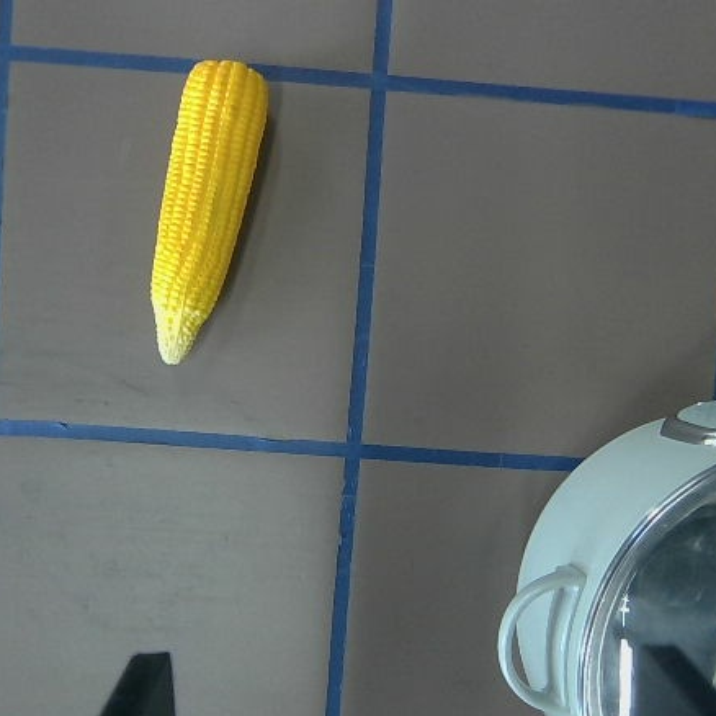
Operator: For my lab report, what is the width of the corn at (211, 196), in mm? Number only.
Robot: 50
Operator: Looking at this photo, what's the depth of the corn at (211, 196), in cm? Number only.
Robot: 44.6
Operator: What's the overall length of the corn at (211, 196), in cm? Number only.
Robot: 18.5
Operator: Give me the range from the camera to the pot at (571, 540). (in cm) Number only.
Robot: 41.1
